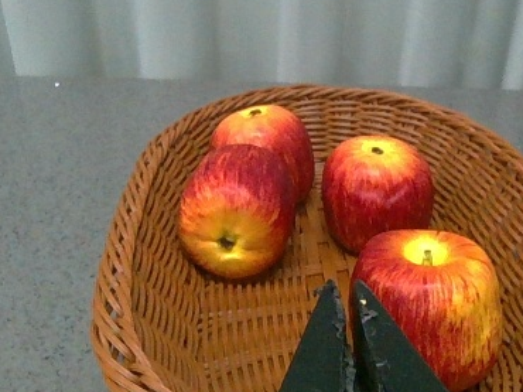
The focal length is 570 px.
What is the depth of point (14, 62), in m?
0.66
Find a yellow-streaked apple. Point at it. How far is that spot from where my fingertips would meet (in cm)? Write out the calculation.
Where the fingertips would meet: pixel (331, 290), depth ≈ 10.2 cm
Yellow-streaked apple: pixel (434, 282), depth ≈ 22.6 cm
Ahead = object depth - fingertip depth = 22.6 - 10.2 = 12.4 cm
Right of the fingertips ≈ 5.2 cm
Down from the fingertips ≈ 2.3 cm
Total distance = √(ahead² + right² + down²) = √(12.4² + 5.2² + 2.3²) = 13.6 cm
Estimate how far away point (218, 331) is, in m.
0.29
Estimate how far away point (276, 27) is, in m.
0.65
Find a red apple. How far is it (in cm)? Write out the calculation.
Pixel: (375, 183)
Edges: (323, 206), (428, 168)
Apparent size = √((428 - 323)² + (206 - 168)²) = 112 px
Actual size ≈ 6.6 cm
Distance = focal length × actual size / apparent size = 570 × 6.6 / 112 = 33.6 cm
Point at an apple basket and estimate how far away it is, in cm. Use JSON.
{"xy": [192, 347], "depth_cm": 27.6}
